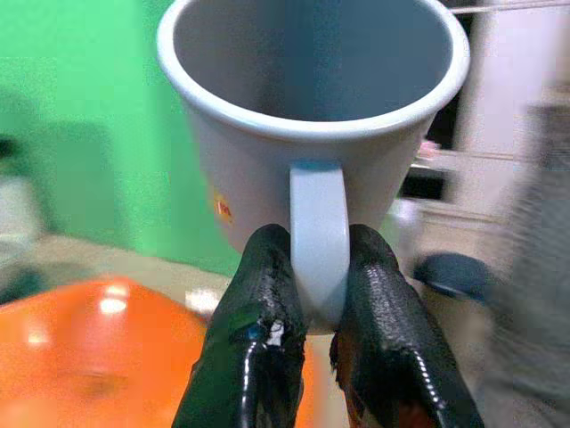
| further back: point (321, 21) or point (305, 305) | point (321, 21) |
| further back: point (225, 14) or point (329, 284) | point (225, 14) |
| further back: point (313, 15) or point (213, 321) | point (313, 15) |
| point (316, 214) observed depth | 0.08 m |
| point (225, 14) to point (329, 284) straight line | 0.09 m |
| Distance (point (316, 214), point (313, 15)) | 0.08 m |
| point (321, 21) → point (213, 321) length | 0.11 m |
